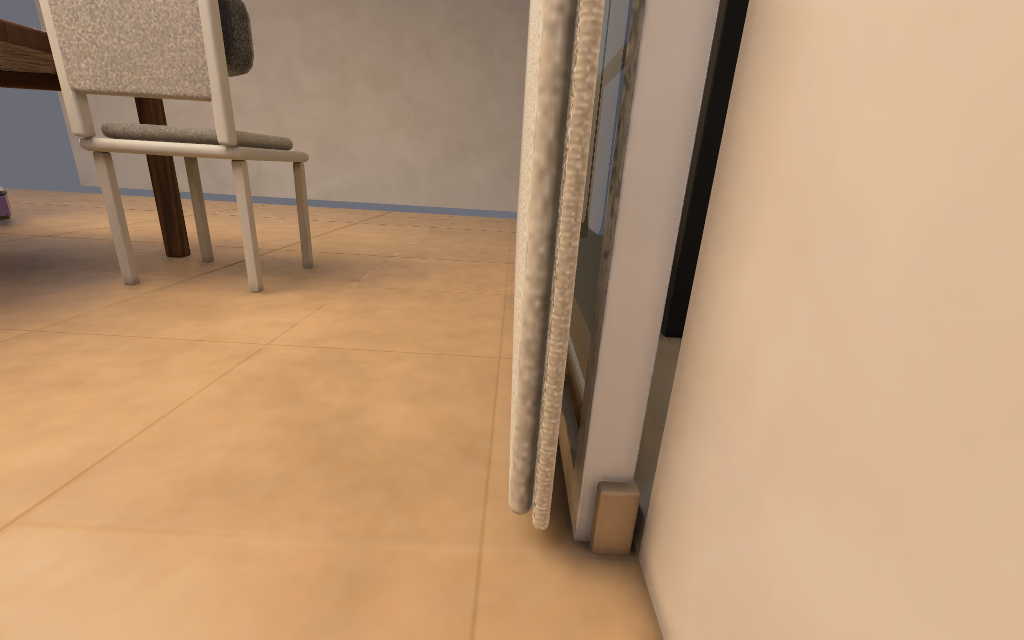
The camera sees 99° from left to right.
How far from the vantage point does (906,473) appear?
196mm

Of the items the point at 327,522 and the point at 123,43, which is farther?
the point at 123,43

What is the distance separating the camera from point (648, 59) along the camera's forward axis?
0.394m

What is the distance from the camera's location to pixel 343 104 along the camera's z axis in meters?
4.713

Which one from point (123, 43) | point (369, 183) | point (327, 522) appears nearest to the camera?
point (327, 522)

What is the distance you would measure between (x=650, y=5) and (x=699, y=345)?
306mm

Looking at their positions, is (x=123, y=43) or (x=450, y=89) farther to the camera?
(x=450, y=89)

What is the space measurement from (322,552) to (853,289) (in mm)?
600

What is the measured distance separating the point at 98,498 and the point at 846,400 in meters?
0.859

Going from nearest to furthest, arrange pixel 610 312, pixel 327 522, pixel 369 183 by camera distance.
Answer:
1. pixel 610 312
2. pixel 327 522
3. pixel 369 183

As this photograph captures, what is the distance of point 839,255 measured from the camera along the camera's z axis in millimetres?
244

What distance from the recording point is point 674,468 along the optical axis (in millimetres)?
458

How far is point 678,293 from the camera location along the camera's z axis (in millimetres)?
1243

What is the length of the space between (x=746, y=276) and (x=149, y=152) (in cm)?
172.8

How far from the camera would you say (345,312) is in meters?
1.391

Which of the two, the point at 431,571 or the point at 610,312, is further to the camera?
the point at 431,571

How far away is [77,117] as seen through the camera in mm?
1303

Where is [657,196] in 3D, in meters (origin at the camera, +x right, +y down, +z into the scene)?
(0.144, -0.123, 0.433)

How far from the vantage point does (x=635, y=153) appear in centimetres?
42.0

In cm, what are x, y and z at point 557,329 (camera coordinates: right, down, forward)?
(4.6, 1.0, 43.8)

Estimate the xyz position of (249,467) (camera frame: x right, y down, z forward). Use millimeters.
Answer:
(-408, 229, 678)

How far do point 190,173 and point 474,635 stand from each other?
206.2cm

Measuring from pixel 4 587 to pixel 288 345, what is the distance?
687 millimetres
